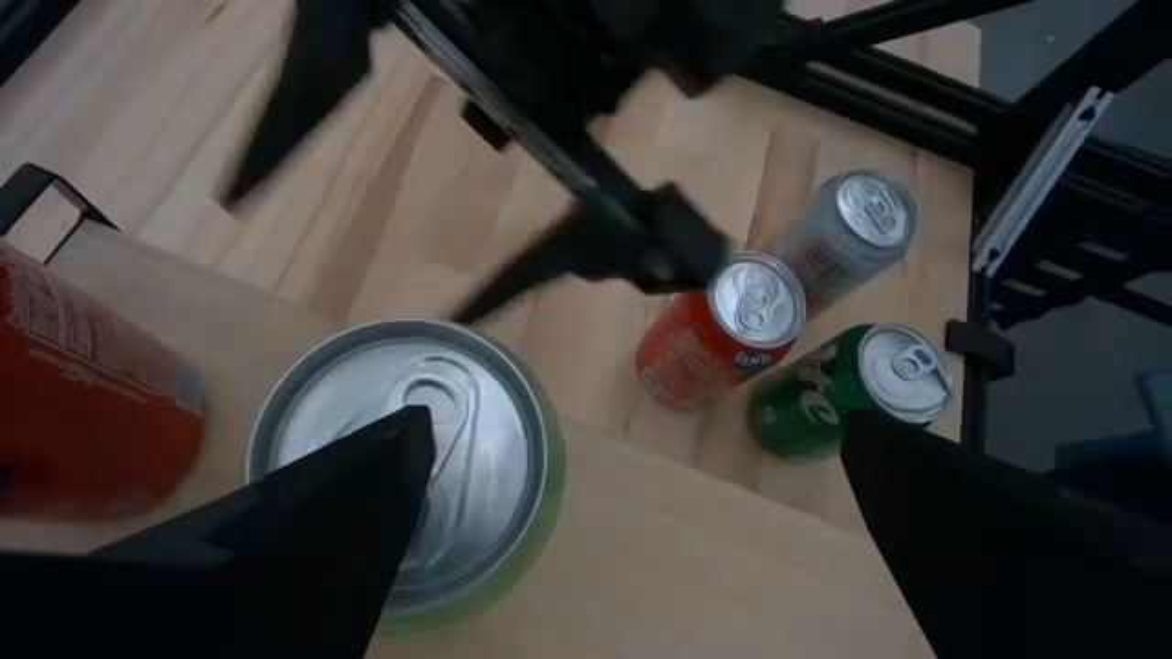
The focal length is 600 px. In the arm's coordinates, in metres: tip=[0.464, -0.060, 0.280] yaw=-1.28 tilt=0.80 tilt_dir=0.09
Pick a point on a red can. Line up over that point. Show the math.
Red can: at (726, 330)
Where the gripper would land: (548, 524)
Offset right in the picture ≈ 0.089 m
Offset up in the picture ≈ 0.099 m
Picture right, in the arm's axes = (cos(yaw), sin(yaw)) = (cos(-1.28), sin(-1.28)) = (0.287, -0.958)
Picture up, in the arm's axes = (-sin(yaw), cos(yaw)) = (0.958, 0.287)
Move = offset right × picture right + offset up × picture up = 0.089 × (0.287, -0.958) + 0.099 × (0.958, 0.287) = (0.120, -0.057) m
Goal = tip + move = (0.464, -0.060) + (0.120, -0.057) = (0.584, -0.117) m
Length of the move = √(0.120² + (-0.057)²) = 0.133 m
Lined up already (within 0.02 m)? 0.133 ≥ 0.02, so no
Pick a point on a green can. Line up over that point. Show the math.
Green can: at (872, 368)
Where the gripper would land: (548, 524)
Offset right in the picture ≈ 0.167 m
Offset up in the picture ≈ 0.084 m
Picture right, in the arm's axes = (cos(yaw), sin(yaw)) = (cos(-1.28), sin(-1.28)) = (0.287, -0.958)
Picture up, in the arm's axes = (-sin(yaw), cos(yaw)) = (0.958, 0.287)
Move = offset right × picture right + offset up × picture up = 0.167 × (0.287, -0.958) + 0.084 × (0.958, 0.287) = (0.128, -0.136) m
Goal = tip + move = (0.464, -0.060) + (0.128, -0.136) = (0.592, -0.196) m
Length of the move = √(0.128² + (-0.136)²) = 0.187 m
Lined up already (within 0.02 m)? 0.187 ≥ 0.02, so no
